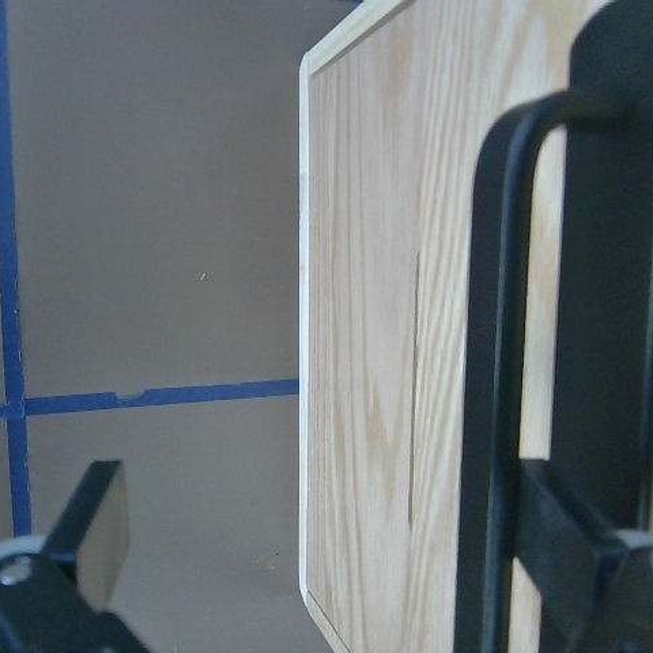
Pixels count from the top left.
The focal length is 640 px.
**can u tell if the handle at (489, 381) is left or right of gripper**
right

